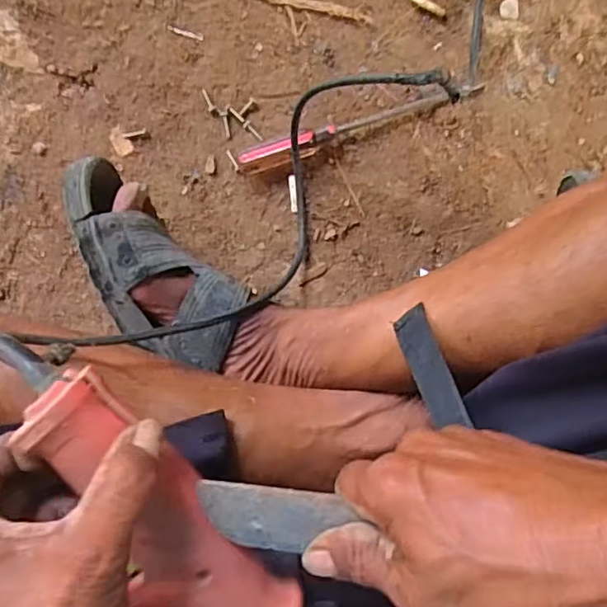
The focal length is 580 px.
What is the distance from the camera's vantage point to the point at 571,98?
1.549 feet

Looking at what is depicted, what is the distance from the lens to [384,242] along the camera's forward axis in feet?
1.555

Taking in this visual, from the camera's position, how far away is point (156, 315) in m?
0.407

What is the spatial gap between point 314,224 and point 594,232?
0.769ft

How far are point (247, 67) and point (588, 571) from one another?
441 mm

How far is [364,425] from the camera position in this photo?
39.9 centimetres

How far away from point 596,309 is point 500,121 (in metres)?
0.237

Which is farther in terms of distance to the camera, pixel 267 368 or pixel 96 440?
pixel 267 368

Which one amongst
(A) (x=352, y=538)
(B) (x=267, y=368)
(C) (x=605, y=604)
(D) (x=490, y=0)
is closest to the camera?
(C) (x=605, y=604)

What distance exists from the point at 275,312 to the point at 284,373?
4.4cm

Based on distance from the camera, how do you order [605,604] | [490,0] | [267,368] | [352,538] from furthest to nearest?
[490,0]
[267,368]
[352,538]
[605,604]

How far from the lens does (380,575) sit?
9.04 inches

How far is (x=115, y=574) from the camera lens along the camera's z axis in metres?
0.223

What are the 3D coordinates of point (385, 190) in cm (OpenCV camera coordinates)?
(6.7, -9.3, 47.6)

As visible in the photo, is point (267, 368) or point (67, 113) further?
point (67, 113)

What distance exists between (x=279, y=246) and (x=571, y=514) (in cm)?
33.3

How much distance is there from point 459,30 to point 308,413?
33.3cm

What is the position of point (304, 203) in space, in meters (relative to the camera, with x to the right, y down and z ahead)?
(0.001, -0.083, 0.482)

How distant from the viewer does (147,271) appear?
396mm

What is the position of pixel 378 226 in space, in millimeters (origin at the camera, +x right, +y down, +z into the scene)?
(62, -63, 476)

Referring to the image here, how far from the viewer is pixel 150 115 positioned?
1.641 feet

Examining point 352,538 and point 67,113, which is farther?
point 67,113

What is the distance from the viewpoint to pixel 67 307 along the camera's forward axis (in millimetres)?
507
